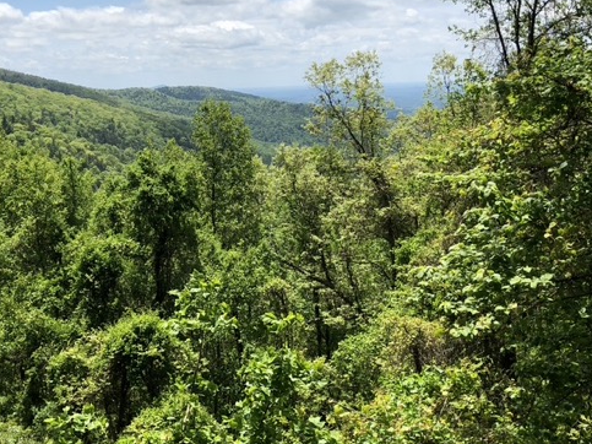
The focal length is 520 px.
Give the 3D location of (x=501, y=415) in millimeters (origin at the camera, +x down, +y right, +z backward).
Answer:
(2536, 2678, -7926)

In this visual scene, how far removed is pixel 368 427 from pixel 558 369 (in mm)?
3334

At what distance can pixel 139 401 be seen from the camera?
21.9 m

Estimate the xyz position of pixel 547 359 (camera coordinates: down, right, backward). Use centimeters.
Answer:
(158, 290, -699)

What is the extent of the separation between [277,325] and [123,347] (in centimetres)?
1305

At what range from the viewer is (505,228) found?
730 cm

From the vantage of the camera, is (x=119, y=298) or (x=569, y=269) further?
(x=119, y=298)

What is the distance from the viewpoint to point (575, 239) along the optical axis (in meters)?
7.08

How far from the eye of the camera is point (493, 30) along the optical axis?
1838 centimetres

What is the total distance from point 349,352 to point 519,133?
1312 centimetres

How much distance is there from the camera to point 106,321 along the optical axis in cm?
2324

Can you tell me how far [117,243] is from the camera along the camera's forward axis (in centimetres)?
2260

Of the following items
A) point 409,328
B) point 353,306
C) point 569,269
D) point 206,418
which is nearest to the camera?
point 569,269

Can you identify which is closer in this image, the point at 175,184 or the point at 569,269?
the point at 569,269

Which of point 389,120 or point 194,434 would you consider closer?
point 194,434

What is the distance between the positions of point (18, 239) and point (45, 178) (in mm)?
4235

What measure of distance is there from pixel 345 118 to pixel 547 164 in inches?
870

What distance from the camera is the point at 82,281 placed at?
22643 millimetres

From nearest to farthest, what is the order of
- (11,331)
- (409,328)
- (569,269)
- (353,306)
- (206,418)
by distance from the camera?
1. (569,269)
2. (206,418)
3. (409,328)
4. (11,331)
5. (353,306)

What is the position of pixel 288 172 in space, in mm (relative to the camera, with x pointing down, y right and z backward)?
(-2785, -500, -29024)

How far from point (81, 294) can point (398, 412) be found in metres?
18.0

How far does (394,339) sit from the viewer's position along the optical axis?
16.3m

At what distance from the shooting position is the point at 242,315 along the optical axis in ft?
73.0
